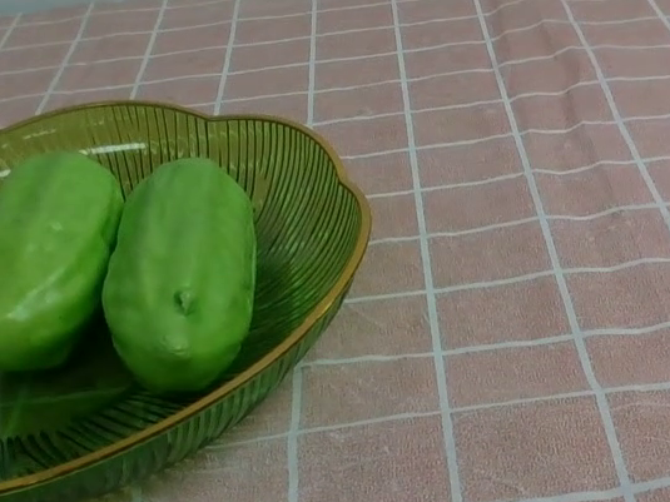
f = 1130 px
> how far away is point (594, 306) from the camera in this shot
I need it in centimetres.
Maybe 39.9 cm.
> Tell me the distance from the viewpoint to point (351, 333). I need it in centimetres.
Looks like 40.7 cm.
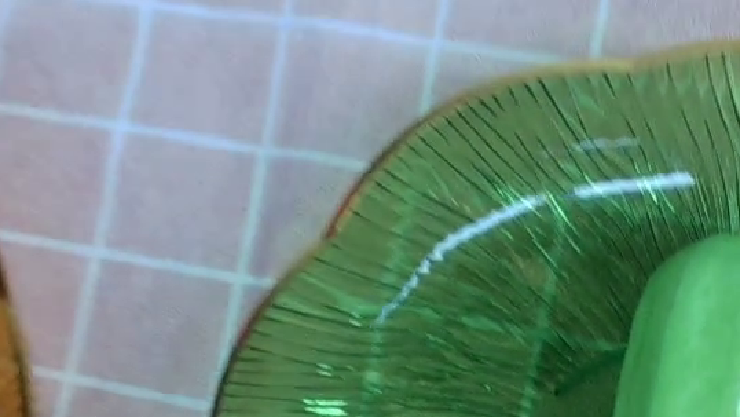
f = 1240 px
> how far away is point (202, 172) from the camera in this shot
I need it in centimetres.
Maybe 38.8 cm.
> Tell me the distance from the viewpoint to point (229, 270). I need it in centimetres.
Looks like 37.9 cm.
